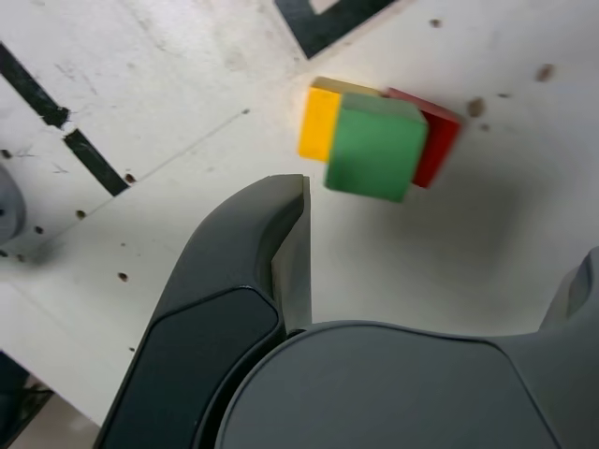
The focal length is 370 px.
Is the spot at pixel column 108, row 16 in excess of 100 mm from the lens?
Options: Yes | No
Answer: Yes
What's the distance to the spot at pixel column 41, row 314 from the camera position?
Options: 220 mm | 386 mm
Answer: 386 mm
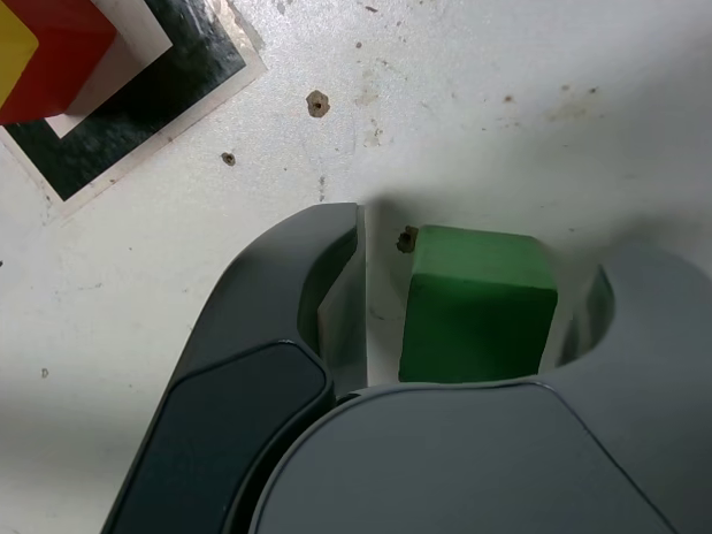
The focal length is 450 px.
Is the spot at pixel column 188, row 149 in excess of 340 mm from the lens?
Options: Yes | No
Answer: No
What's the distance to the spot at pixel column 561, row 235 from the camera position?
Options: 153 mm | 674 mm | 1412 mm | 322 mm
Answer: 153 mm
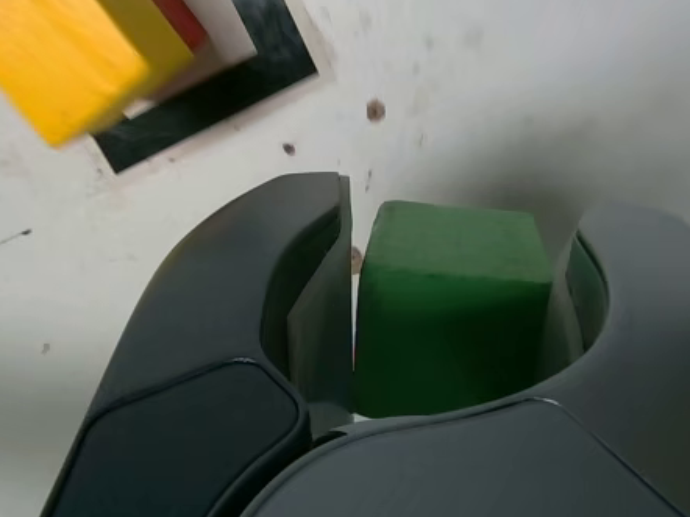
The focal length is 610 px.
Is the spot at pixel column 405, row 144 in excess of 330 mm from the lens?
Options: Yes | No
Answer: No
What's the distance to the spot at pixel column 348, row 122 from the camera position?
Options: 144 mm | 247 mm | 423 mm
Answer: 247 mm
